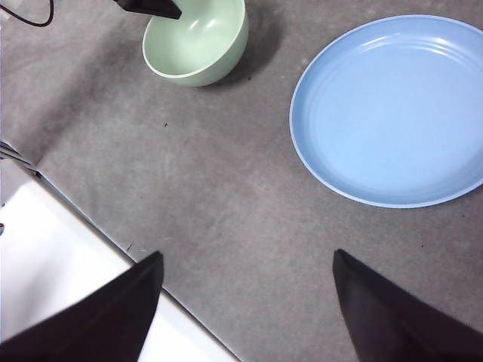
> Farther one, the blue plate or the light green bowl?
light green bowl
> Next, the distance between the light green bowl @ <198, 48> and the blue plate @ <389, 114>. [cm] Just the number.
27
